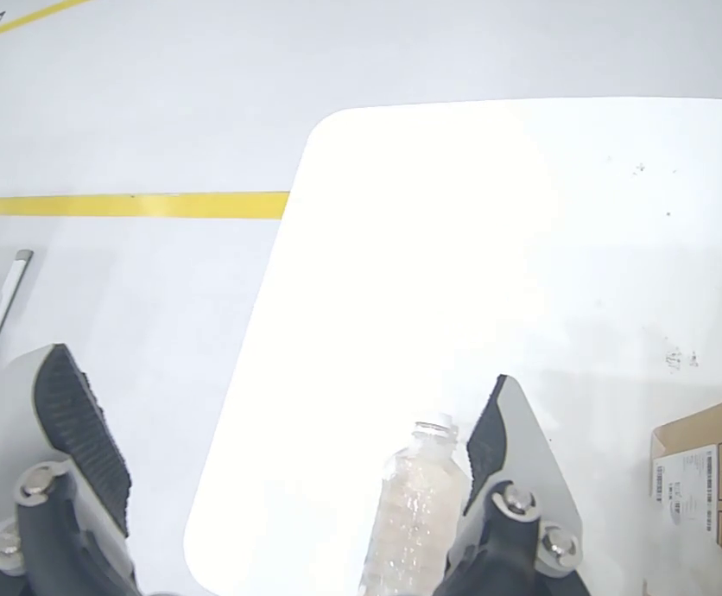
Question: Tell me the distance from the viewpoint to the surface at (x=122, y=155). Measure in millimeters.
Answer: Around 1551 mm.

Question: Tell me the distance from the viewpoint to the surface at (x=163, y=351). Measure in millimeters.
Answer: Around 1136 mm.

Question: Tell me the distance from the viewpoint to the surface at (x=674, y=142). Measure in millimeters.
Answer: Around 429 mm.

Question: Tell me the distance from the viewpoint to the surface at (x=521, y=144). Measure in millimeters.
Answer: Around 463 mm.

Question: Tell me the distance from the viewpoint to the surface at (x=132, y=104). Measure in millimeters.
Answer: Around 1666 mm.

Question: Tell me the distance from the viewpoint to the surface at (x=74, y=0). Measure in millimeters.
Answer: Around 2245 mm.

